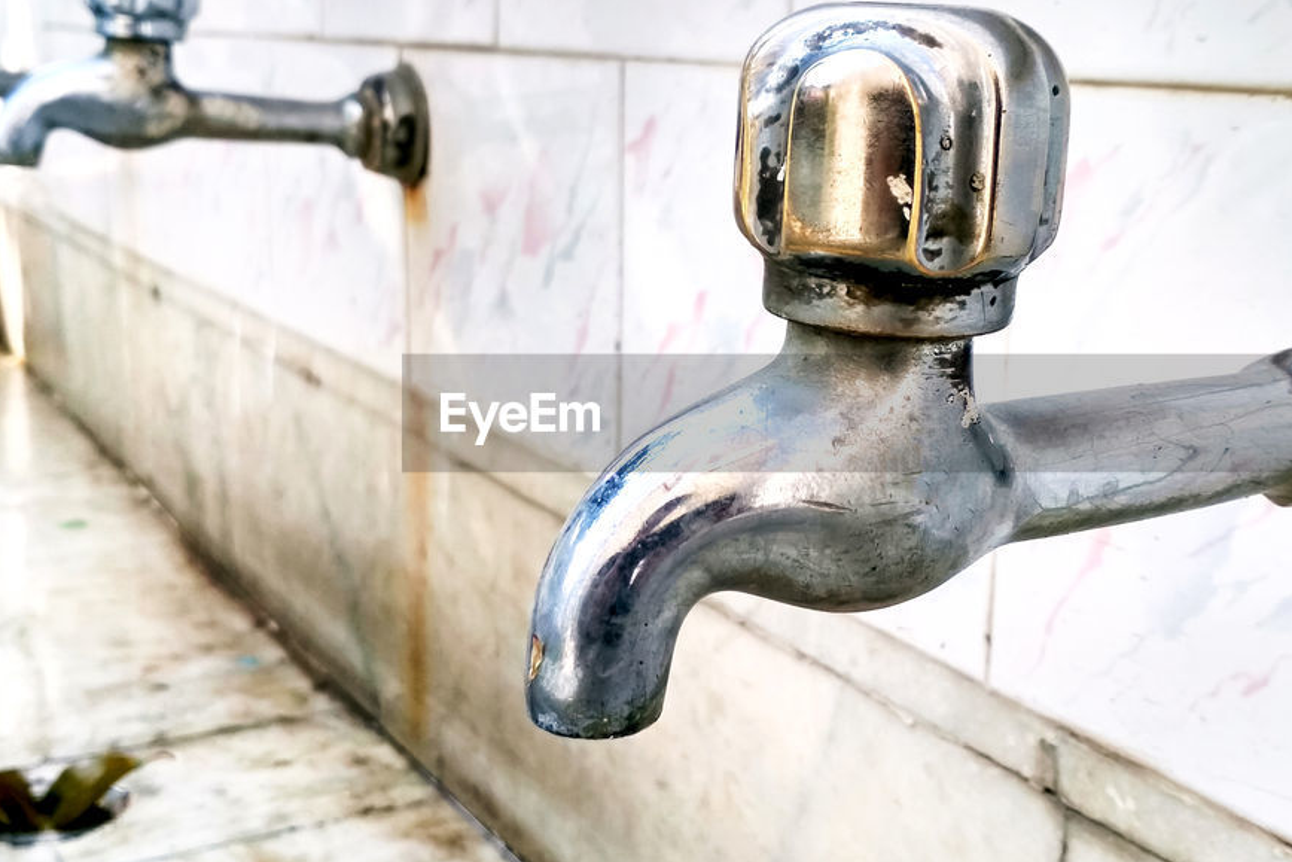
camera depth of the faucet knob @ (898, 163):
305 millimeters
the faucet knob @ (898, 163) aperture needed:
45 millimeters
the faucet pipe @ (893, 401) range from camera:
326 millimeters
